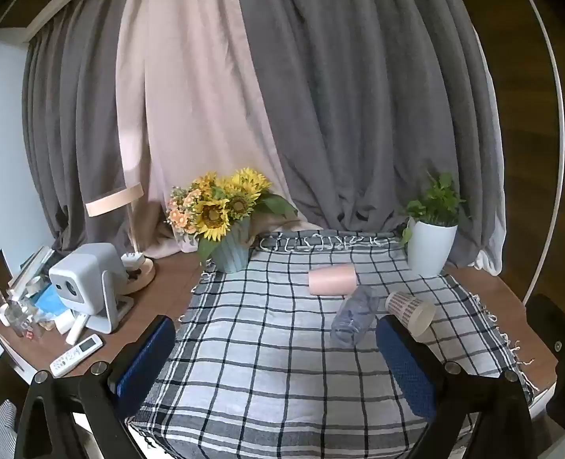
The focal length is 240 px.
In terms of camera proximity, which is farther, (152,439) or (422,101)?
(422,101)

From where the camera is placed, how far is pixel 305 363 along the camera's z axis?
1.219ft

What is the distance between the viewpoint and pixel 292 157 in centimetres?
68.7

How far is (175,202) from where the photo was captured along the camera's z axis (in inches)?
20.45

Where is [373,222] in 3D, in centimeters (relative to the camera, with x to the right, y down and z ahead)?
(27.7, -2.4, 70.8)

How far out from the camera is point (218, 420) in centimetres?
26.9

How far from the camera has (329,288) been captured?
0.52m

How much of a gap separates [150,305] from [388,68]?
0.93 m

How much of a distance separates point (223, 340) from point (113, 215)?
712 mm

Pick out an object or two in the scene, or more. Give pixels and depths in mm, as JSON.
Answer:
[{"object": "white projector", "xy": [88, 279], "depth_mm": 381}]

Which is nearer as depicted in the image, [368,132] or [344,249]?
[368,132]

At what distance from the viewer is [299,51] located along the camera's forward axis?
0.52 meters

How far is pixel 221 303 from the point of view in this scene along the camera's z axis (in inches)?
21.11

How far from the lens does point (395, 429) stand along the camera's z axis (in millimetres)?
230

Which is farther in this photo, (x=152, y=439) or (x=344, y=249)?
(x=344, y=249)

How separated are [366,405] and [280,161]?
673 millimetres

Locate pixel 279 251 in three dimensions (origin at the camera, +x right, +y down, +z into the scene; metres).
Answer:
(-0.008, 0.068, 0.757)

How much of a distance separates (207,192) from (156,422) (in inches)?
18.62
